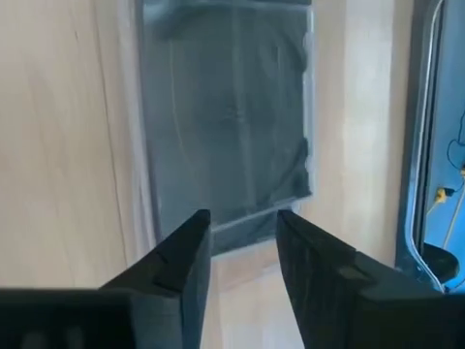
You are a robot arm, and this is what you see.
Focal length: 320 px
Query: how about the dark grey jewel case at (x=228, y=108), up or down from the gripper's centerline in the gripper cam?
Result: up
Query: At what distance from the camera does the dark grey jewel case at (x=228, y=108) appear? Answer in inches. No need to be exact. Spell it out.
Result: eight inches
